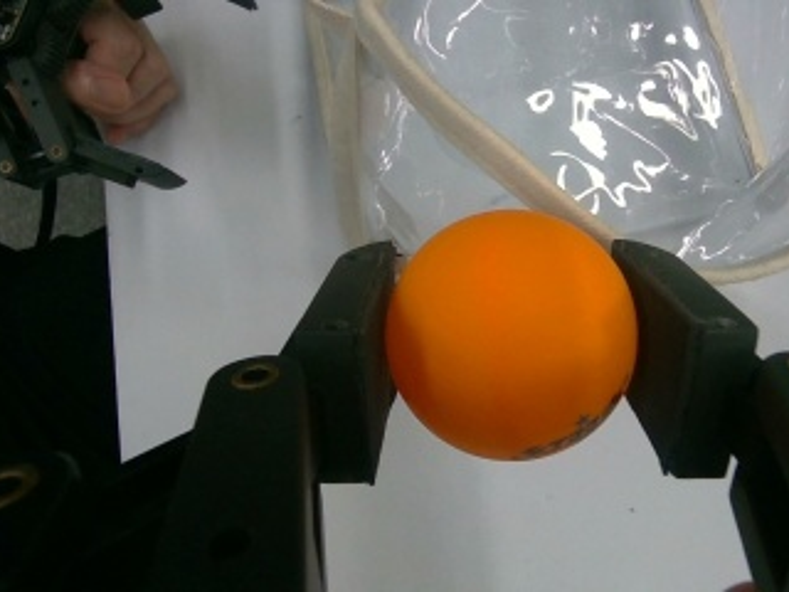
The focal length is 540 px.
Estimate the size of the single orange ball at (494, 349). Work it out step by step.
Actual size: about 4.5 cm
Edges: (422, 422), (600, 244)
Size in pixels = sqrt((600 - 422)^2 + (422 - 244)^2) = 252 px
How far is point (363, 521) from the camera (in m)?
0.304
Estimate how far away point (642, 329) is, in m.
0.095
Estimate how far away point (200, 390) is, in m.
0.322
